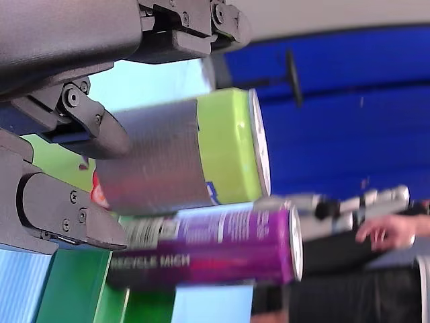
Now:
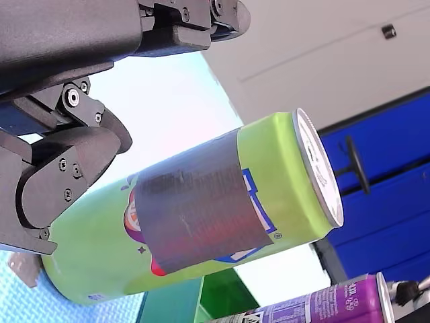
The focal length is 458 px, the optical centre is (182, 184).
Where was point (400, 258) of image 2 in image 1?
[324, 176]
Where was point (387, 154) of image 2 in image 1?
[325, 72]
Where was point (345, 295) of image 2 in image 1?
[257, 222]
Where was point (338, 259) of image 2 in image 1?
hidden
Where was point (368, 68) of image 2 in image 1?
out of view
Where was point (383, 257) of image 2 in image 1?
[306, 170]
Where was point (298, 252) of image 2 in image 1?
hidden
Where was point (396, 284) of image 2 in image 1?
[316, 201]
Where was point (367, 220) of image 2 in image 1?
[294, 130]
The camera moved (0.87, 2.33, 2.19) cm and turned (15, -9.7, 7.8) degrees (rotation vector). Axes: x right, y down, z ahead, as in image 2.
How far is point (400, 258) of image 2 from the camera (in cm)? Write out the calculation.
Match in image 1: (324, 176)
Lens distortion: too large to triangulate
Depth: about 275.5 cm
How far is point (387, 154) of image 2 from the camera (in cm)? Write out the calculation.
Match in image 1: (325, 72)
Lens distortion: too large to triangulate
Depth: about 236.7 cm
